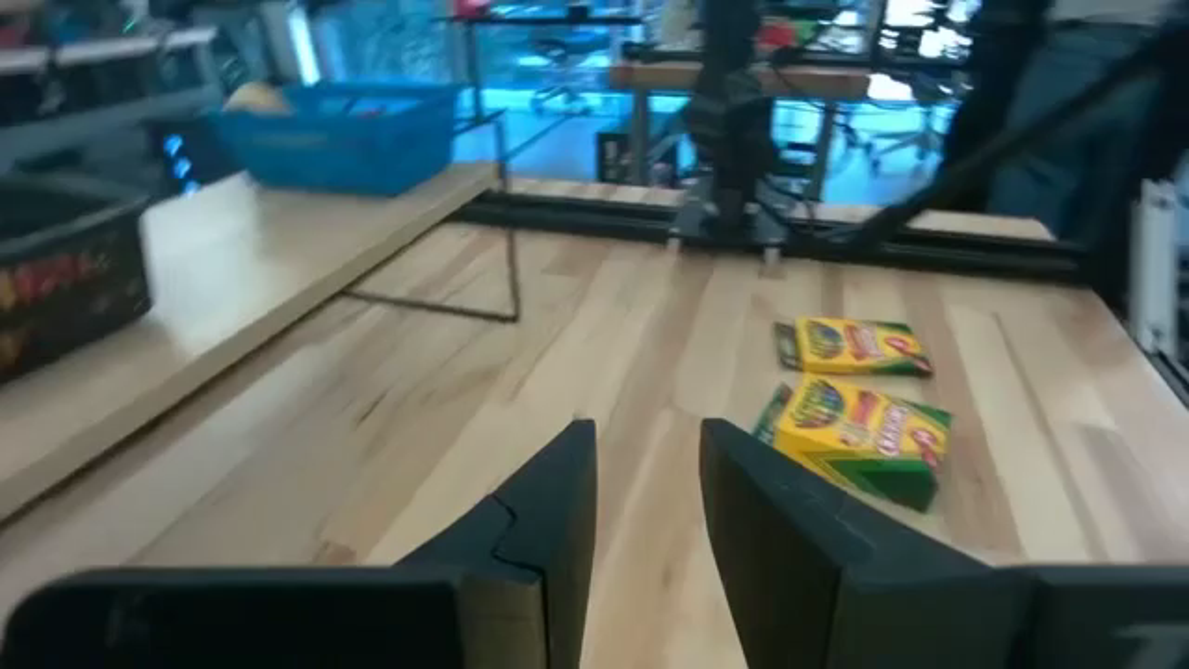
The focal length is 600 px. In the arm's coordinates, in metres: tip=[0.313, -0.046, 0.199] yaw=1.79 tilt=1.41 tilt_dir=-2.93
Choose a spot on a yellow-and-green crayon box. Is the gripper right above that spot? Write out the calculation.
Yellow-and-green crayon box: pixel (868, 437)
Going straight down, the gripper lands: below the picture
Offset right in the picture: about 0.158 m
Offset up in the picture: about 0.210 m
Picture right, in the arm's axes = (cos(yaw), sin(yaw)) = (cos(1.79), sin(1.79)) = (-0.217, 0.976)
Picture up, in the arm's axes = (-sin(yaw), cos(yaw)) = (-0.976, -0.217)
Move = offset right * picture right + offset up * picture up = 0.158 * (-0.217, 0.976) + 0.210 * (-0.976, -0.217) = (-0.239, 0.109) m
Target = tip + move = (0.313, -0.046) + (-0.239, 0.109) = (0.074, 0.063) m
Length of the move = sqrt((-0.239)^2 + 0.109^2) = 0.263 m
Lined up (within 0.02 m)? 0.263 >= 0.02, so no
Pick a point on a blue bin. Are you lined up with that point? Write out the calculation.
Blue bin: pixel (361, 142)
Going straight down, the gripper lands: below the picture
Offset right in the picture: about -0.176 m
Offset up in the picture: about 0.345 m
Picture right, in the arm's axes = (cos(yaw), sin(yaw)) = (cos(1.79), sin(1.79)) = (-0.217, 0.976)
Picture up, in the arm's axes = (-sin(yaw), cos(yaw)) = (-0.976, -0.217)
Move = offset right * picture right + offset up * picture up = -0.176 * (-0.217, 0.976) + 0.345 * (-0.976, -0.217) = (-0.299, -0.247) m
Target = tip + move = (0.313, -0.046) + (-0.299, -0.247) = (0.014, -0.293) m
Length of the move = sqrt((-0.299)^2 + (-0.247)^2) = 0.388 m
Lined up (within 0.02 m)? 0.388 >= 0.02, so no
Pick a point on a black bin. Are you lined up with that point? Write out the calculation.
Black bin: pixel (77, 294)
Going straight down, the gripper lands: below the picture
Offset right in the picture: about -0.235 m
Offset up in the picture: about 0.147 m
Picture right, in the arm's axes = (cos(yaw), sin(yaw)) = (cos(1.79), sin(1.79)) = (-0.217, 0.976)
Picture up, in the arm's axes = (-sin(yaw), cos(yaw)) = (-0.976, -0.217)
Move = offset right * picture right + offset up * picture up = -0.235 * (-0.217, 0.976) + 0.147 * (-0.976, -0.217) = (-0.092, -0.261) m
Target = tip + move = (0.313, -0.046) + (-0.092, -0.261) = (0.221, -0.307) m
Length of the move = sqrt((-0.092)^2 + (-0.261)^2) = 0.277 m
Lined up (within 0.02 m)? 0.277 >= 0.02, so no
